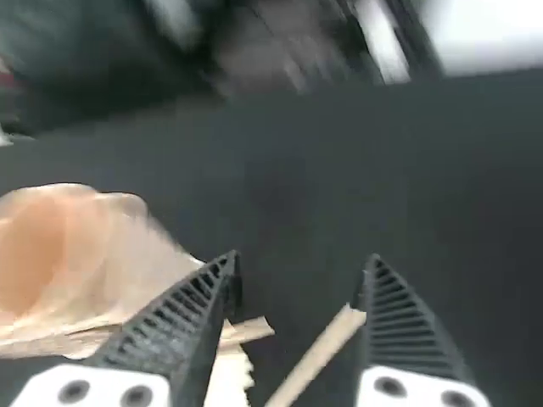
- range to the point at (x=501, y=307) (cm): 31
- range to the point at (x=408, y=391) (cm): 7
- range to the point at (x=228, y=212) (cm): 39
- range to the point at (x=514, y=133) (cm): 37
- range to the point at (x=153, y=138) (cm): 44
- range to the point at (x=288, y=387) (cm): 32
